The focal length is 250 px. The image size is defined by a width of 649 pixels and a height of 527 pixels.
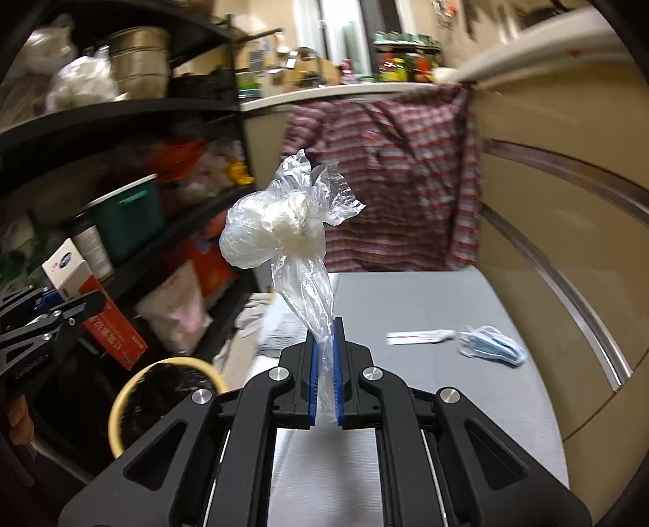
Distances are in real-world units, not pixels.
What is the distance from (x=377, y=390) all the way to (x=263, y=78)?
1799 millimetres

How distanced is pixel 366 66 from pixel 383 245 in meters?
1.205

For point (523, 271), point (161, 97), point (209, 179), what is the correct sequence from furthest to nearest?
point (209, 179) → point (161, 97) → point (523, 271)

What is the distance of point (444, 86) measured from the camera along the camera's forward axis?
543 mm

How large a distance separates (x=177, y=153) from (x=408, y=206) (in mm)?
818

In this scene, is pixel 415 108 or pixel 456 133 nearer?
pixel 456 133

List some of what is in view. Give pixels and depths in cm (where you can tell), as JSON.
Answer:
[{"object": "blue face mask", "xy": [492, 342], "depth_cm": 32.1}, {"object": "beige cabinet", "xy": [568, 203]}, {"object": "grey table", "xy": [405, 307], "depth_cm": 47.7}, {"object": "carton", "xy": [115, 331], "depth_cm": 14.7}, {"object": "knotted clear plastic bag", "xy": [279, 230]}, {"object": "white tube", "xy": [417, 335], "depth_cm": 40.6}]

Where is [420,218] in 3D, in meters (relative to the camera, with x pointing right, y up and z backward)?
(0.350, 0.173, -0.857)

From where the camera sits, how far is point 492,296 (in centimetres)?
45.9

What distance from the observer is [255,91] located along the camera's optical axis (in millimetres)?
1192

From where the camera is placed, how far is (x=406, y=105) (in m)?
0.672

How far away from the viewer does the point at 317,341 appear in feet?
0.347

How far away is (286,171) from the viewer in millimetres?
172

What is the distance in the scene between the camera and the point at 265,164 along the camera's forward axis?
1.011m

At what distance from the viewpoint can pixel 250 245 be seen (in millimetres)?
145

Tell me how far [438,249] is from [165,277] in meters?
0.903

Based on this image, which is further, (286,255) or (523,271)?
(523,271)

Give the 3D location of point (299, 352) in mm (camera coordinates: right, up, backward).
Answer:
(-10, -35, -95)
